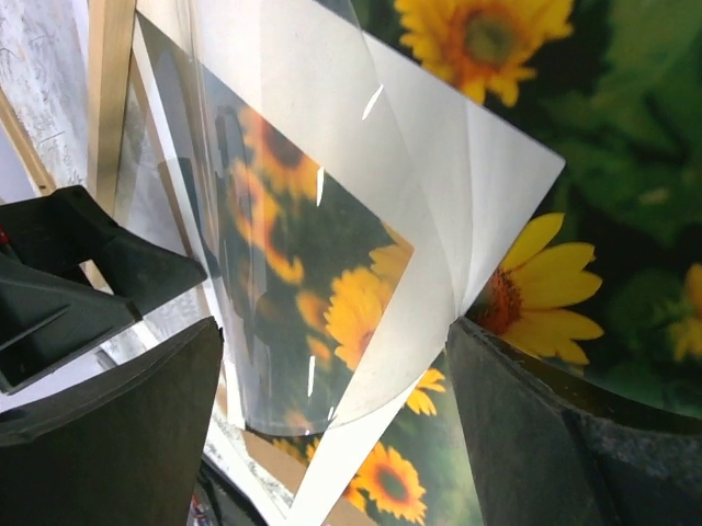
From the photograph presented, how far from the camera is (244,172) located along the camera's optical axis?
21.3 cm

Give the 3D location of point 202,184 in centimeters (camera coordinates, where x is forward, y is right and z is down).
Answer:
(24.7, -7.8, -4.1)

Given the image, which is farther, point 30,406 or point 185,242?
point 185,242

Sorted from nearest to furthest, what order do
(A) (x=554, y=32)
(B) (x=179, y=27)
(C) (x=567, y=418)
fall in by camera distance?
(C) (x=567, y=418)
(A) (x=554, y=32)
(B) (x=179, y=27)

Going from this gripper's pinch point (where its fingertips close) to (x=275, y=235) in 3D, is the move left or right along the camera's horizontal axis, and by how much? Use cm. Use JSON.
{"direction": "left", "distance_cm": 2.8}

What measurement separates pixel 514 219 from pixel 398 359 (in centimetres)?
7.9

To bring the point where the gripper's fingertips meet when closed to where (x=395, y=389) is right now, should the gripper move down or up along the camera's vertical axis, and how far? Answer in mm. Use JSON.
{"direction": "down", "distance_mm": 31}

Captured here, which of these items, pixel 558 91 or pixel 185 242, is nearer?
pixel 558 91

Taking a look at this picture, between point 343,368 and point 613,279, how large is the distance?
12.8 centimetres

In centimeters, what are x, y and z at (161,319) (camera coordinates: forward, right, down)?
(40.3, -16.4, 4.9)

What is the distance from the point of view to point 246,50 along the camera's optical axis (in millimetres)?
179

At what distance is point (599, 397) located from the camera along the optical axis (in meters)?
0.09

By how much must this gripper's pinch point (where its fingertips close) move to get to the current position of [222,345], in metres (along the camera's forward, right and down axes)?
(0.001, -0.036, 0.007)

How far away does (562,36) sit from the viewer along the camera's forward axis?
0.330 ft

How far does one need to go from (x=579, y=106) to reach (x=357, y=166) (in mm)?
74

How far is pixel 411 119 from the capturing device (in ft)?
0.45

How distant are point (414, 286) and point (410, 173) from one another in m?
0.04

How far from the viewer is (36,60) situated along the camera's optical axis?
0.39m

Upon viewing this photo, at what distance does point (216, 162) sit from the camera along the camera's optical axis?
22.8cm

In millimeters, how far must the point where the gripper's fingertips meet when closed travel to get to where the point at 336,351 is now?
66

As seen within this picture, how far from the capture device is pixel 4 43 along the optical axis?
0.45m

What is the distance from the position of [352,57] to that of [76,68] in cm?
27.7

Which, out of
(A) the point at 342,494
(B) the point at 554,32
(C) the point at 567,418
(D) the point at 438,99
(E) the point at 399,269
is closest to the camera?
(C) the point at 567,418

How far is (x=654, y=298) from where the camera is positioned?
0.11 m

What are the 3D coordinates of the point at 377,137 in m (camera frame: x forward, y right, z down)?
(0.149, 0.008, -0.039)

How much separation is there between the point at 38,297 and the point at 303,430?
157 millimetres

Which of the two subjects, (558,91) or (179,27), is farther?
(179,27)
